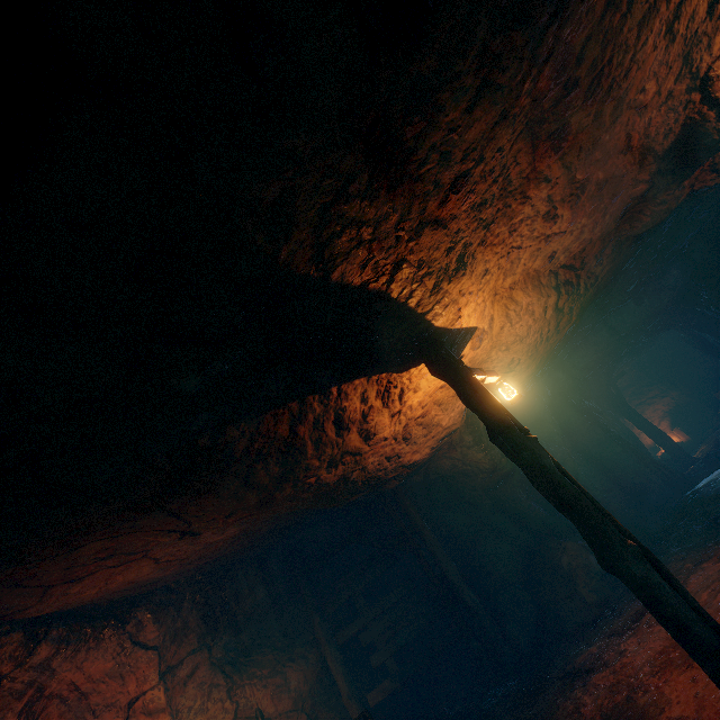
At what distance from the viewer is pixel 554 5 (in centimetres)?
307

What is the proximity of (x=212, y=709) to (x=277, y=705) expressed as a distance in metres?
1.45

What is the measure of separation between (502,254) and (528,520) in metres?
8.06

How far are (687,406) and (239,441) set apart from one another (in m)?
22.7

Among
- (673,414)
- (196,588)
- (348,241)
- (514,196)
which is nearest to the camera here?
(348,241)

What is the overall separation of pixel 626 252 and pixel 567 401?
273 inches

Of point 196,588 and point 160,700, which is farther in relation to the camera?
point 196,588

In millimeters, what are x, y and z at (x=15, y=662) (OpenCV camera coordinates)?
(-5092, 4461, 5316)

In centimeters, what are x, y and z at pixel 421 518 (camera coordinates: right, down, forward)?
(160, 413, 941)

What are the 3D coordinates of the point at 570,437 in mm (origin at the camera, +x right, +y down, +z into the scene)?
(7681, 2806, 13109)

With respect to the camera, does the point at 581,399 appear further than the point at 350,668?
Yes

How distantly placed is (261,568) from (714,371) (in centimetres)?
2234

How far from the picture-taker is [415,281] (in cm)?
446

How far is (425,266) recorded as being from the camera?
14.4 feet

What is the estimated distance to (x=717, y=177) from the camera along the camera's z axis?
22.6 feet

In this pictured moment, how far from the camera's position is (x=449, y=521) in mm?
10617

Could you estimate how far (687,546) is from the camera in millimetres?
7211

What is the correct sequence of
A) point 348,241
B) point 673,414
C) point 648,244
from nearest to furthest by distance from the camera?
point 348,241 → point 648,244 → point 673,414

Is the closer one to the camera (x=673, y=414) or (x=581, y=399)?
(x=581, y=399)

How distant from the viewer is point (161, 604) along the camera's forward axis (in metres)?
7.79

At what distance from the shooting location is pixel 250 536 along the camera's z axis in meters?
8.25

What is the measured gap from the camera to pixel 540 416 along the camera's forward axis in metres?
12.1

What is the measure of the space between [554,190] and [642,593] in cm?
525
